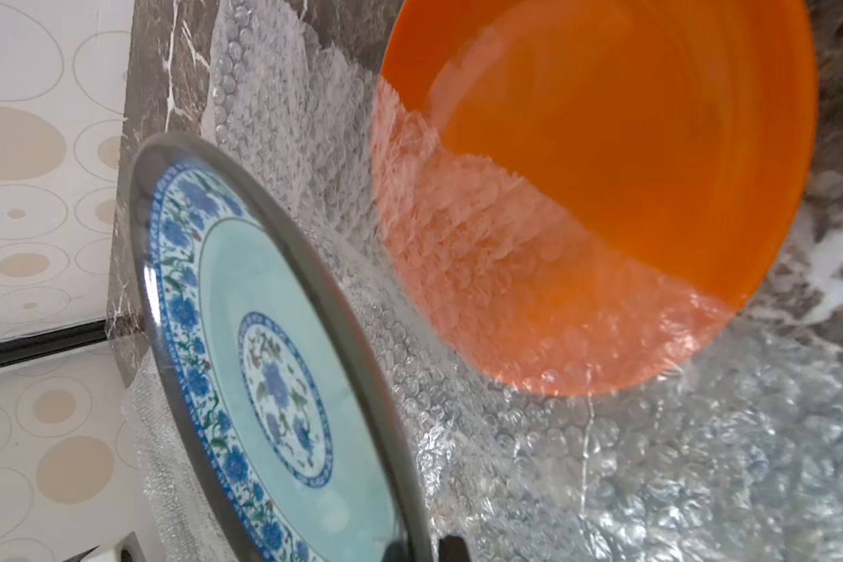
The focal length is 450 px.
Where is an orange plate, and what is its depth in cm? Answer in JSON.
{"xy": [622, 79], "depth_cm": 13.5}
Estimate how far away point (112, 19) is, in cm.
44.5
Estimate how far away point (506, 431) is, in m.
0.205
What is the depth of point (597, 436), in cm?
17.4
